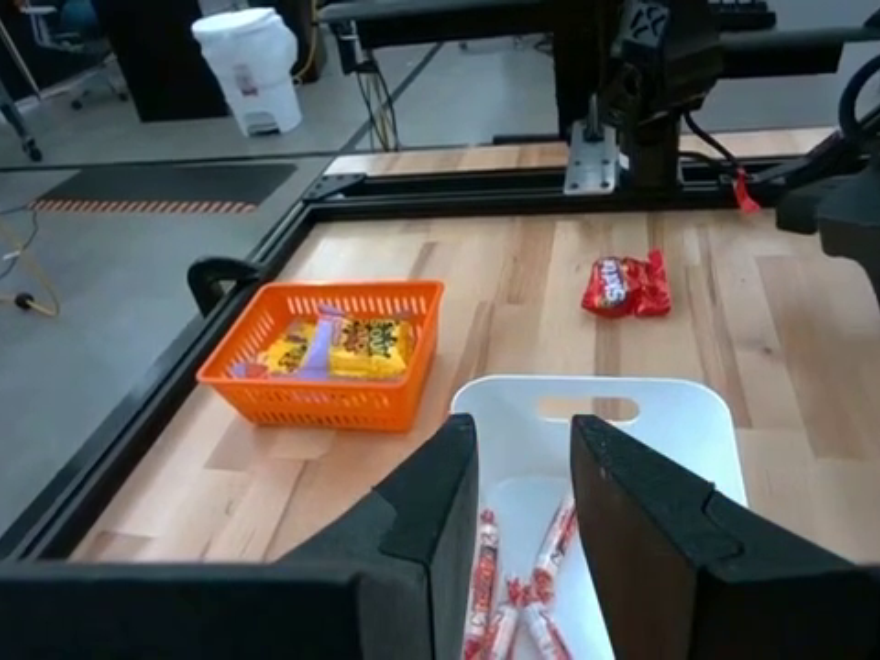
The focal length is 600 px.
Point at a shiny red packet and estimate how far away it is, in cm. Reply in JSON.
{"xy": [626, 292], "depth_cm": 46.5}
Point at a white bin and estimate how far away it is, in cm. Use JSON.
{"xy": [248, 39], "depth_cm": 317.3}
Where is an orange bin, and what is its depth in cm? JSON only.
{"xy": [285, 402], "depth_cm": 40.4}
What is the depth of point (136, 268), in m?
2.440
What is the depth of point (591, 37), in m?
0.792
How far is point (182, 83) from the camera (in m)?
3.686
